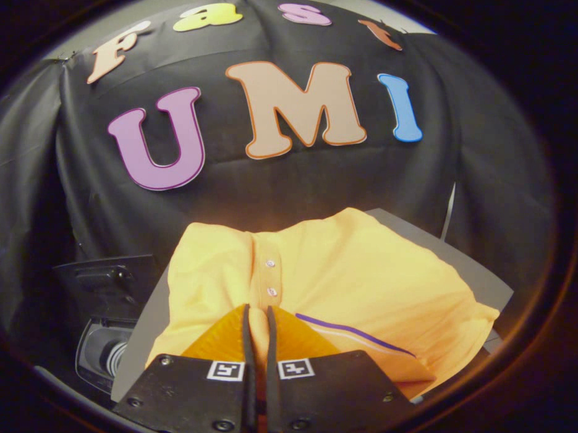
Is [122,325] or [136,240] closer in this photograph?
[122,325]

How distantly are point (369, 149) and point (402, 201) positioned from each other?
242 mm

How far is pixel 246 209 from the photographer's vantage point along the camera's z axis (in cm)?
54.5

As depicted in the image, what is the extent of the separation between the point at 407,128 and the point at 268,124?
17.71 inches

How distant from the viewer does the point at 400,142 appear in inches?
21.06

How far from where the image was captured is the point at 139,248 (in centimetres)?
52.9

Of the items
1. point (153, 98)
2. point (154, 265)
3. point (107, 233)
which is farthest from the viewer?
point (107, 233)

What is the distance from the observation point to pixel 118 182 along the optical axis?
1.453 feet

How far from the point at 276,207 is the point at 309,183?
119mm

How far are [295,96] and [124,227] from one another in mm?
670

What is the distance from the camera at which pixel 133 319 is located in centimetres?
32.5

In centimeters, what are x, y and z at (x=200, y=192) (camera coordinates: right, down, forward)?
(-23.5, -7.7, 50.4)

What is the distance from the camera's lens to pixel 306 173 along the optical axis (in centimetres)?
52.6

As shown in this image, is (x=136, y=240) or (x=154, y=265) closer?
(x=154, y=265)

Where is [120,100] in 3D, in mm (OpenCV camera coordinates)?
(-457, -398, 323)

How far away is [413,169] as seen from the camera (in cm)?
58.3

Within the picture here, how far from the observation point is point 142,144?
411 mm

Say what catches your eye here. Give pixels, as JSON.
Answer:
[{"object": "soft yellow shirt", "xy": [356, 273]}, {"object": "folded yellow cotton shirt", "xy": [331, 280]}]
